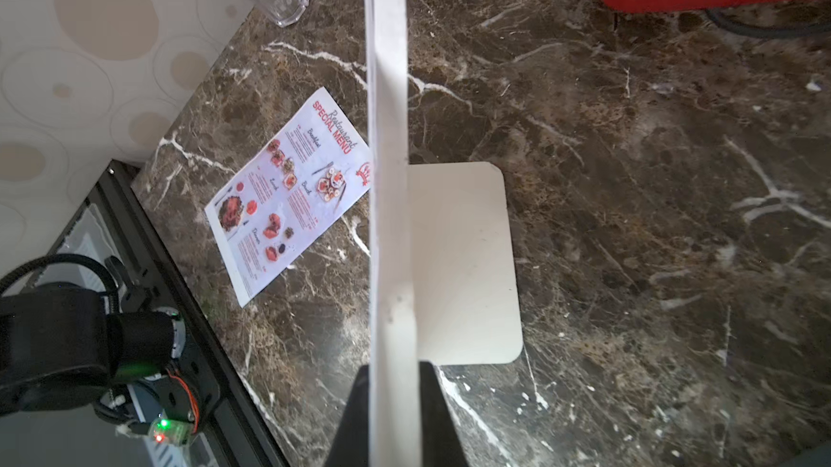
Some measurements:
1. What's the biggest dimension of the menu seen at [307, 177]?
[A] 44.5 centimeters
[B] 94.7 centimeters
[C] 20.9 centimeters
[C]
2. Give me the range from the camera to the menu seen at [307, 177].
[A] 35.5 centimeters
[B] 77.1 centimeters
[A]
